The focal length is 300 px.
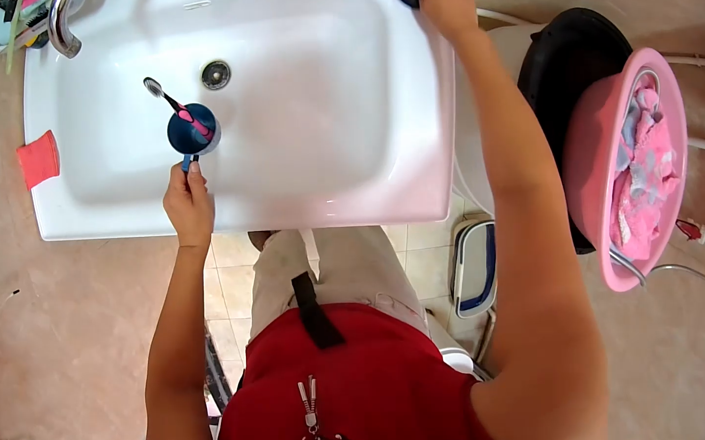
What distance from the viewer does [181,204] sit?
14.25 inches

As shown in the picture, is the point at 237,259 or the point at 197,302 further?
the point at 237,259

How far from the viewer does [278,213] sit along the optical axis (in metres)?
0.469

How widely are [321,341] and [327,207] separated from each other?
0.212 m

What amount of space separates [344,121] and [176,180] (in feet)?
0.955

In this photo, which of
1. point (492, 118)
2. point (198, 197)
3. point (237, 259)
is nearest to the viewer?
point (492, 118)

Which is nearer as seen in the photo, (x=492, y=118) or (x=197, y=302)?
(x=492, y=118)

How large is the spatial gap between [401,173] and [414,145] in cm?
4.8

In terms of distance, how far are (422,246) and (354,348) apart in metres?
1.160

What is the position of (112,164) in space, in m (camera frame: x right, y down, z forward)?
(-0.435, -0.103, 0.414)

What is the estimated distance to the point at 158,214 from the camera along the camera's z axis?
0.441 m

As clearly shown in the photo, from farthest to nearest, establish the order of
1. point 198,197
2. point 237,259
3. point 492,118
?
1. point 237,259
2. point 198,197
3. point 492,118

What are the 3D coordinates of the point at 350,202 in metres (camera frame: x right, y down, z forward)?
(-0.004, -0.027, 0.479)

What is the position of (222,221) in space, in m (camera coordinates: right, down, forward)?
(-0.210, 0.002, 0.460)

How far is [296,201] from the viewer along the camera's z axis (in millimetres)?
474

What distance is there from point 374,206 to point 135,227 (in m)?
0.431

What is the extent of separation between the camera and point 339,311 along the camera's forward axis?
389mm

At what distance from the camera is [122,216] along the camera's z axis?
1.441 feet

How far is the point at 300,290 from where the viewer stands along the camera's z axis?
0.462m

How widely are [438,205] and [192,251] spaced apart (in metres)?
0.380

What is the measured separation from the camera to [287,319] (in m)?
0.417

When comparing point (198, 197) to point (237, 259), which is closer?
point (198, 197)

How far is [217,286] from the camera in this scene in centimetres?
129.2
